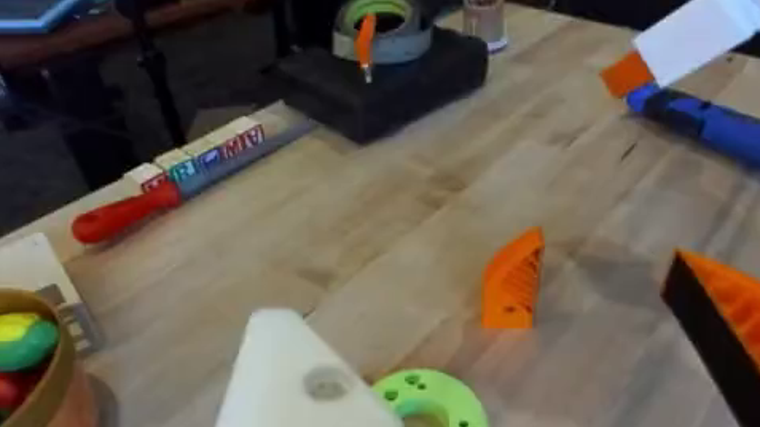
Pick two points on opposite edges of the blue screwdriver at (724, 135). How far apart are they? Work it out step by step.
Real span ≈ 4.2 cm
Edge pixels: (718, 150), (735, 112)
Span in pixels = √((735 - 718)² + (150 - 112)²) = 42 px
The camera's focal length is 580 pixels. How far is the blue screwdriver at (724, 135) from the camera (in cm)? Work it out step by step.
Depth = focal length × real span / span in pixels = 580 × 4.2 / 42 = 58.0 cm
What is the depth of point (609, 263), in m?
0.512
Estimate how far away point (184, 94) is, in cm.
254.2
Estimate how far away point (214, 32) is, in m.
3.106
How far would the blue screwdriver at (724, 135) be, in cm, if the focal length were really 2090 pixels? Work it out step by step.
Depth = focal length × real span / span in pixels = 2090 × 4.2 / 42 = 209.0 cm
